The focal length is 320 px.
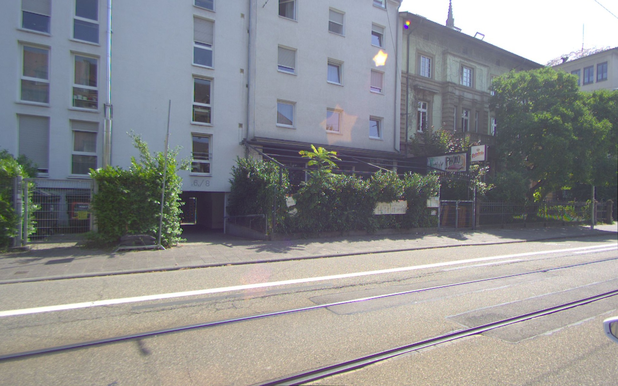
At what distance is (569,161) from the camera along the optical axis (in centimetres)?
2016

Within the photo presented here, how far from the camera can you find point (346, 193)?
40.5 feet

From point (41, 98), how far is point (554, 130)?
24743mm

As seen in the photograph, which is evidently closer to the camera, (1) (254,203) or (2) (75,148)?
(1) (254,203)

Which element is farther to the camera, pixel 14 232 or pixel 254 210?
pixel 254 210

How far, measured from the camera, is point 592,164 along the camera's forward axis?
17.9 metres

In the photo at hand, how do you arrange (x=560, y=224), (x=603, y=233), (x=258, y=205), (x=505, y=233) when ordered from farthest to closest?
(x=560, y=224) > (x=603, y=233) > (x=505, y=233) > (x=258, y=205)

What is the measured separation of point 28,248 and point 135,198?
8.55 ft

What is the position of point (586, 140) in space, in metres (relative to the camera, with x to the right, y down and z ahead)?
(15.74, -2.99, 18.10)

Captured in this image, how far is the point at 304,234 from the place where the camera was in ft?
37.8

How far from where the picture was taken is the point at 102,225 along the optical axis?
8623 mm

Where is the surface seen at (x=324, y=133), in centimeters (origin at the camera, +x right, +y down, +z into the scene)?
(81, -353, 1865)

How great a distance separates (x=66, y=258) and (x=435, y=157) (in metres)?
17.1

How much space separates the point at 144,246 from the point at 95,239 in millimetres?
1252

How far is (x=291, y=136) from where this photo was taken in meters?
17.6

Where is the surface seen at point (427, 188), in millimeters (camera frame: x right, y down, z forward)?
(5061, -313, 13796)

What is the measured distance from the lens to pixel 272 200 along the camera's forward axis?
1106 cm

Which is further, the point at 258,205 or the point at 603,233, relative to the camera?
the point at 603,233

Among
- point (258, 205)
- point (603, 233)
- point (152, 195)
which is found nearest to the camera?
point (152, 195)

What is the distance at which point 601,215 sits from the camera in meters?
24.1

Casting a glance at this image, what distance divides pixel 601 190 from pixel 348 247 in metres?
31.8

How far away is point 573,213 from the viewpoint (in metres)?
21.6

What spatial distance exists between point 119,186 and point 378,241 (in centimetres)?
819
